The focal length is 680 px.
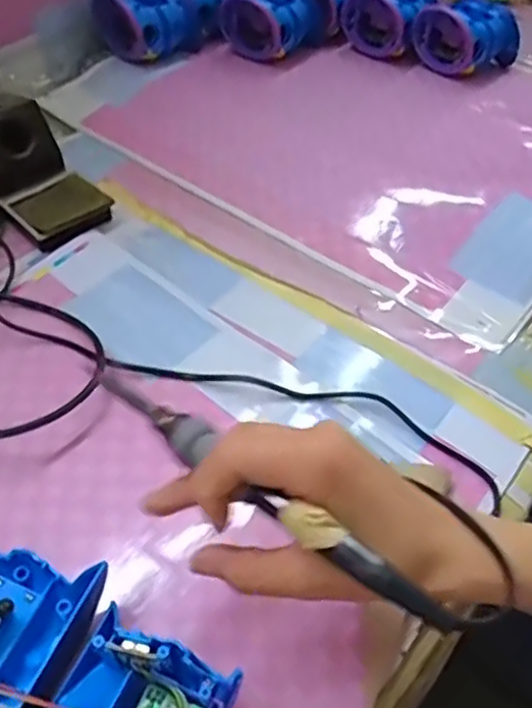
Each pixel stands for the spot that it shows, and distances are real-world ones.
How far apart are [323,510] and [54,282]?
34.2 centimetres

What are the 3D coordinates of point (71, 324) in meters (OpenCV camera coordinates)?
(-0.142, -0.022, 0.497)

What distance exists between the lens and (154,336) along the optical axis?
49.3 cm

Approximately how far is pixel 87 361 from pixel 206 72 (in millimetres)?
410

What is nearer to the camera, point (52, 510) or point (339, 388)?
point (52, 510)

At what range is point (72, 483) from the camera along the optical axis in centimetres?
41.7

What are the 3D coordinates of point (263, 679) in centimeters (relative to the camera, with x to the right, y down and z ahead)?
(-0.1, 16.4, 34.2)

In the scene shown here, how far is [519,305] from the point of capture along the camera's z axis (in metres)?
0.510

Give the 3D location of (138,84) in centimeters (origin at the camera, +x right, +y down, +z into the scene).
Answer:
(-13.5, -28.5, 71.2)

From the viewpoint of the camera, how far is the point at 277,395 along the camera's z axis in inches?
17.81

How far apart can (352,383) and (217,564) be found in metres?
0.190

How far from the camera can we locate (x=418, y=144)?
63.9 centimetres

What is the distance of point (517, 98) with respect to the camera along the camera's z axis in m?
0.712

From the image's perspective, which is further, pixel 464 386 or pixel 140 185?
pixel 140 185

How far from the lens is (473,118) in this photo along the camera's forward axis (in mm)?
684

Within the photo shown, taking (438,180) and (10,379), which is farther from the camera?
(438,180)

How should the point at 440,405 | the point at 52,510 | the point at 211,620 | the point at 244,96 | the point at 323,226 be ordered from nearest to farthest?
the point at 211,620 → the point at 52,510 → the point at 440,405 → the point at 323,226 → the point at 244,96

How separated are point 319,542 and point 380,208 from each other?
383 mm

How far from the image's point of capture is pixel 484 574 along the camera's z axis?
28.4 cm

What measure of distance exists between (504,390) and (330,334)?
12.7 cm

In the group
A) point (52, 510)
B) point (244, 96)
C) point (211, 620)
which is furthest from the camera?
point (244, 96)

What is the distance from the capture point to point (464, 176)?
1.967ft

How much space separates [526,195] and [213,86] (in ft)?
1.133
